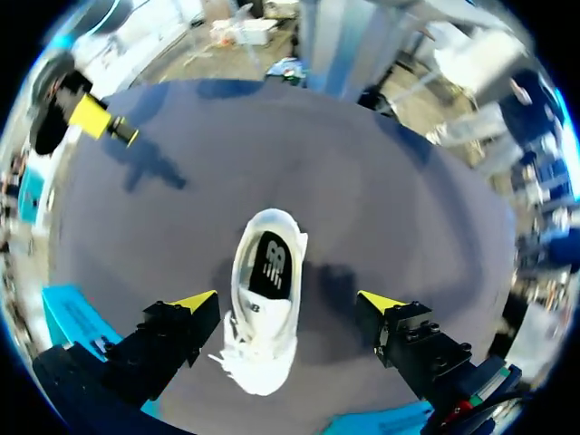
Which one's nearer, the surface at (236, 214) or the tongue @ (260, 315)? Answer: tongue @ (260, 315)
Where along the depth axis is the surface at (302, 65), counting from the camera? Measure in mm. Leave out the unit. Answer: 597
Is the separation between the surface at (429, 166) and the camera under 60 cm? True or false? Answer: true
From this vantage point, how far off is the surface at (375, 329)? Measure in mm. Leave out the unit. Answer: 73
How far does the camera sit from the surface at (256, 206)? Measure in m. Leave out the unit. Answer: 0.297
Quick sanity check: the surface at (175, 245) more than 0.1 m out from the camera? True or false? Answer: true
